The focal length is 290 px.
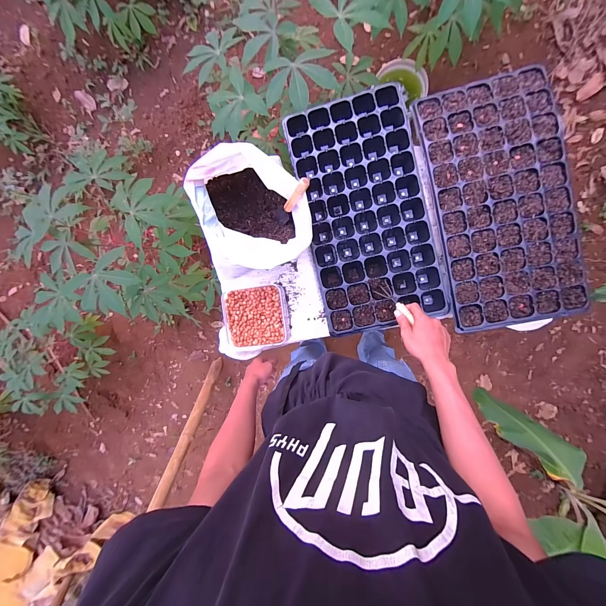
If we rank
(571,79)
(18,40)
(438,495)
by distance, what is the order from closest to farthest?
(438,495), (571,79), (18,40)

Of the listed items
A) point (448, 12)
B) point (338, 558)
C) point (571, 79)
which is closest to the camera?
point (338, 558)

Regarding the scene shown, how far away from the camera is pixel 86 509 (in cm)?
161.8

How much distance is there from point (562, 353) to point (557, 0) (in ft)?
5.154

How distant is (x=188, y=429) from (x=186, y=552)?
1080mm

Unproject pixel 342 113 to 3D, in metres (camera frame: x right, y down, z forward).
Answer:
(0.093, -0.439, 0.663)

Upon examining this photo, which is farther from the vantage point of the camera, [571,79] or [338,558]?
[571,79]

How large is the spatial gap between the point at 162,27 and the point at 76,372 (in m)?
1.684

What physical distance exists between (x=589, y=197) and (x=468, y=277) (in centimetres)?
118.8

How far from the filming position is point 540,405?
155.5cm

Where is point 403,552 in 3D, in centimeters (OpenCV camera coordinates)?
(7.2, 17.9, 20.4)

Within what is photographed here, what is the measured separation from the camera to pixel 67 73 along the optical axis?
1.513 meters

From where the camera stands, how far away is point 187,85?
4.536 ft

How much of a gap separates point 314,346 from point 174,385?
810mm

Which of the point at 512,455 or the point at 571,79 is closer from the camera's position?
the point at 571,79

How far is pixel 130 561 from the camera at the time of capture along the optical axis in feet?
0.882

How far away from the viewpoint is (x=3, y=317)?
62.01 inches

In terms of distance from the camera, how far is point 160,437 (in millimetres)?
1605

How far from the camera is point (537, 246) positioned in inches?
24.04

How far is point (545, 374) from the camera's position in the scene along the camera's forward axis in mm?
1520

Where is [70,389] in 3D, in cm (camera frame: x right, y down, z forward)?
(-101.5, 37.7, 125.0)

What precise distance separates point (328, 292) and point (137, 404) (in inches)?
57.05

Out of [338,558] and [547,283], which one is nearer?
[338,558]
